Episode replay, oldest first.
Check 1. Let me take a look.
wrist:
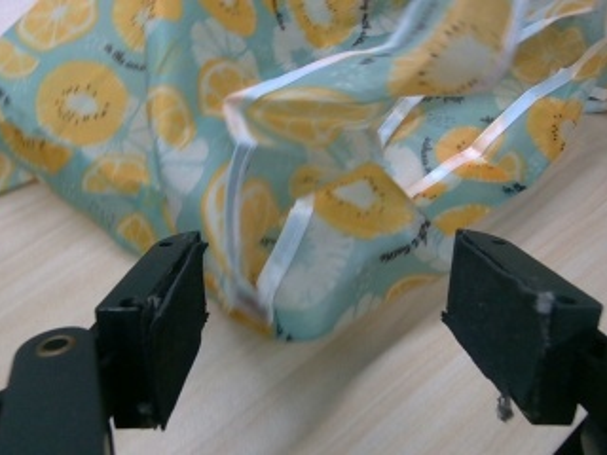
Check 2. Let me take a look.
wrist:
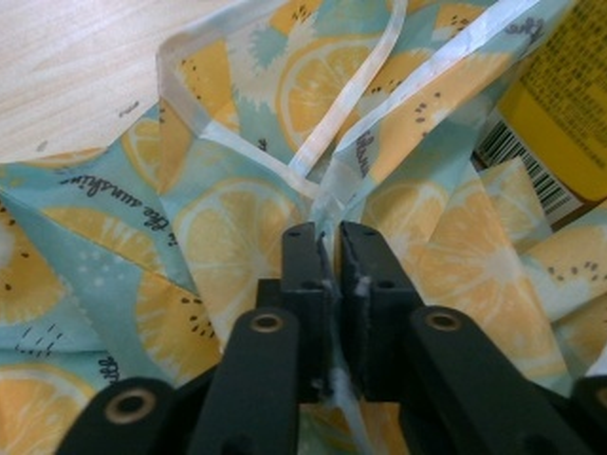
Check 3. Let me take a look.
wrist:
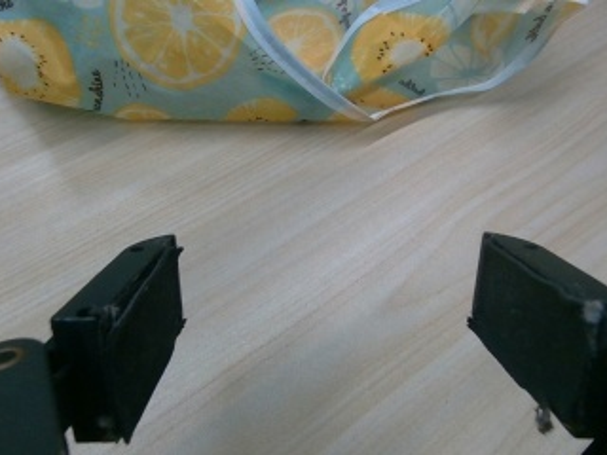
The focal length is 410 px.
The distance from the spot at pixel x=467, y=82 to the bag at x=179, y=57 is 134mm.
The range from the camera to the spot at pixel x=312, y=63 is 206mm.
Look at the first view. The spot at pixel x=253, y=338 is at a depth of 180mm.
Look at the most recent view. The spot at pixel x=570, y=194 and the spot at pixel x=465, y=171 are 43mm apart.
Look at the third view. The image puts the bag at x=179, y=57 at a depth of 165mm.
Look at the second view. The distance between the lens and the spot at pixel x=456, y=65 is 100mm.
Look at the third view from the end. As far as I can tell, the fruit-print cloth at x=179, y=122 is 185mm from the camera.
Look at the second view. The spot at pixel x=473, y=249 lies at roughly 98mm from the camera.
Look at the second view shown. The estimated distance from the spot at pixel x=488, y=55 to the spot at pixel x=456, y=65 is 14mm.
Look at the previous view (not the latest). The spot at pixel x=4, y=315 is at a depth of 96mm.
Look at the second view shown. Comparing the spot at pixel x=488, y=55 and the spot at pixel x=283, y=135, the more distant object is the spot at pixel x=283, y=135.
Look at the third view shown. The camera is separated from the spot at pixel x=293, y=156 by 178mm.
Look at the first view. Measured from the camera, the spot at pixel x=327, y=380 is 168mm away.
